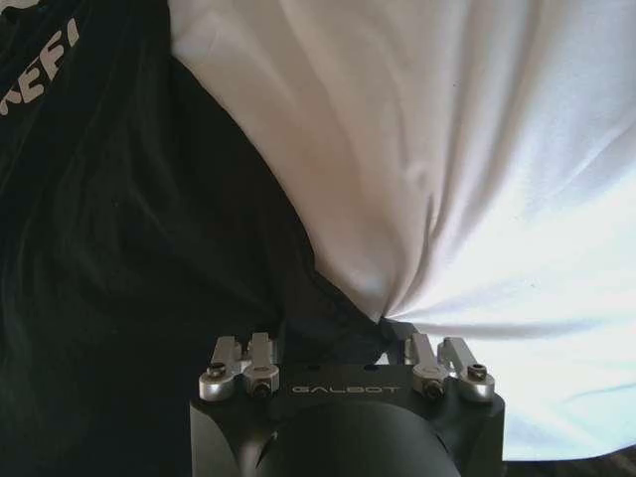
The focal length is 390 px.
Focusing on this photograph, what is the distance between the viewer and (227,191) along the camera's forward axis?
0.225m

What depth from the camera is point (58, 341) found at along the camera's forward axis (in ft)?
0.876

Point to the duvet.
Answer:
(468, 180)

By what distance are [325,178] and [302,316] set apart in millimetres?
79

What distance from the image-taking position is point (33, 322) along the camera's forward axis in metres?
0.274

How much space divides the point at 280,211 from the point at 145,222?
0.086m

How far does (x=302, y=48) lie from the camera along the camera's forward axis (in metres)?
0.206

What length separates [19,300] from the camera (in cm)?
27.8

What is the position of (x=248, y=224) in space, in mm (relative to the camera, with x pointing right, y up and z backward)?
(-38, 10, -225)

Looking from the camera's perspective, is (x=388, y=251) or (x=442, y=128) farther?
(x=388, y=251)

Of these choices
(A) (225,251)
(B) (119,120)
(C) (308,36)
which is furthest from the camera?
(B) (119,120)

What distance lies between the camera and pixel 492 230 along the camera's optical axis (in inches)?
7.96

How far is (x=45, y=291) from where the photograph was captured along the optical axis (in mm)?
270

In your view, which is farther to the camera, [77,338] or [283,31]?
[77,338]

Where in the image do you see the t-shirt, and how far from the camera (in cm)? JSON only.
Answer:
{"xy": [119, 248], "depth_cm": 24.7}

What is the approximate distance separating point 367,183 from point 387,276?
0.054 metres

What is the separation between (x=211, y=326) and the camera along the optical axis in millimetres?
239

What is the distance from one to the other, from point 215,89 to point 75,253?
146 mm

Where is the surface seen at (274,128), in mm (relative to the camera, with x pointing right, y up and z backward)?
(-22, 63, -217)
